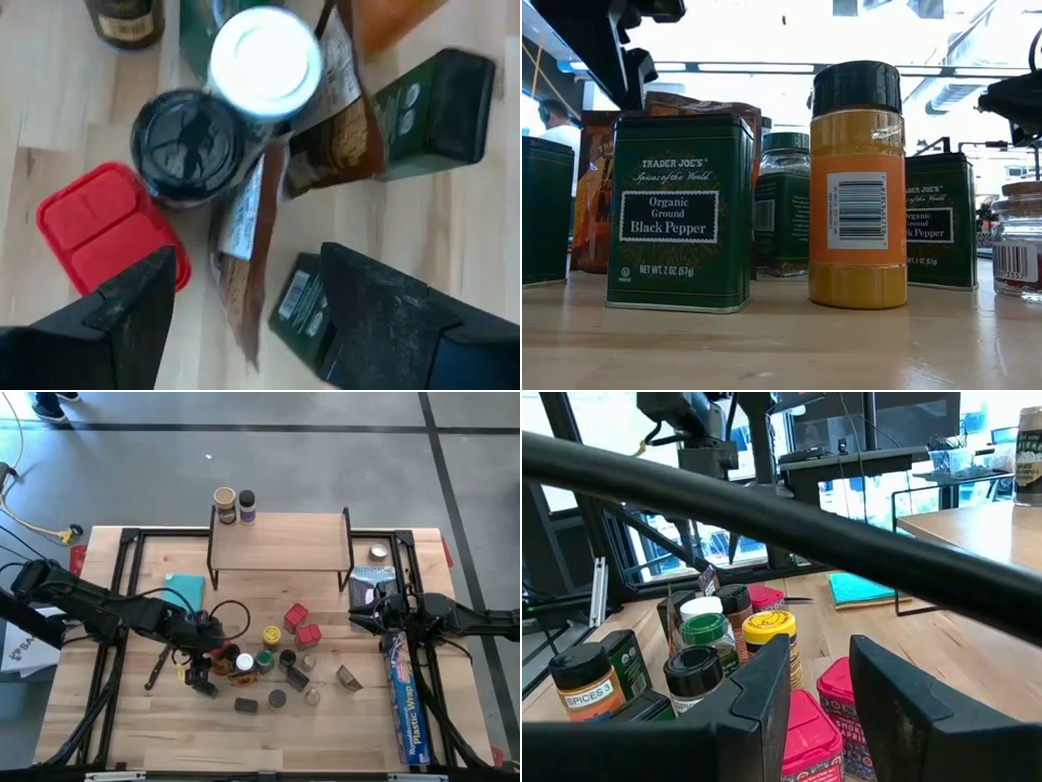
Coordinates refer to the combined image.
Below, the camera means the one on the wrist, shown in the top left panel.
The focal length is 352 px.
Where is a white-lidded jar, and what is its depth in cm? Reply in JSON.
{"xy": [265, 60], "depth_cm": 13.9}
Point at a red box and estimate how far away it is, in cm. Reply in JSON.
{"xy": [104, 225], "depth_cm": 15.1}
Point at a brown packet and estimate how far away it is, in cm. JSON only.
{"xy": [251, 234], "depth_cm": 14.0}
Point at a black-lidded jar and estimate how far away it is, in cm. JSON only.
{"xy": [186, 146], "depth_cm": 14.0}
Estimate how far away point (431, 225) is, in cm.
25.6
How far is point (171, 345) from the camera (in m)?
0.230
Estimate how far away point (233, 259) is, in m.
0.159
